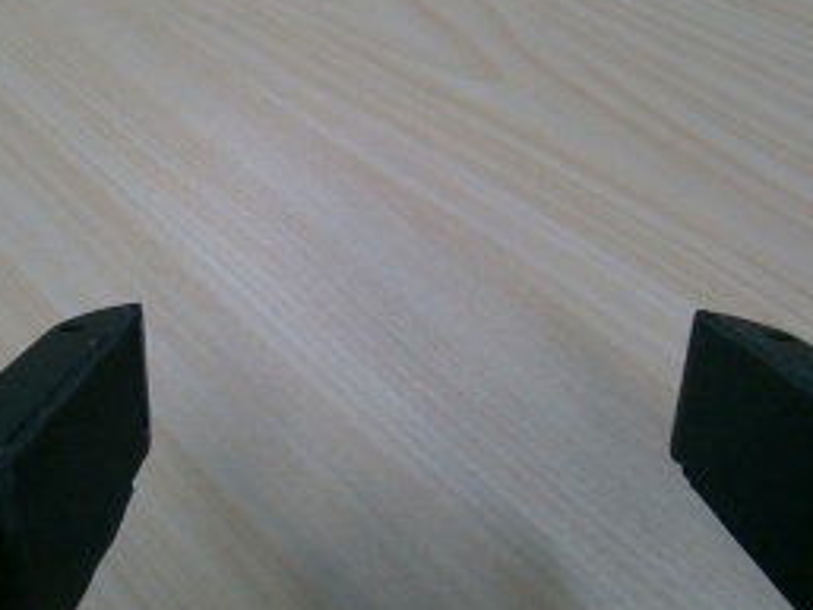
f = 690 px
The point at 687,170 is 0.0 centimetres above the table.
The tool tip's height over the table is 3.5 centimetres.
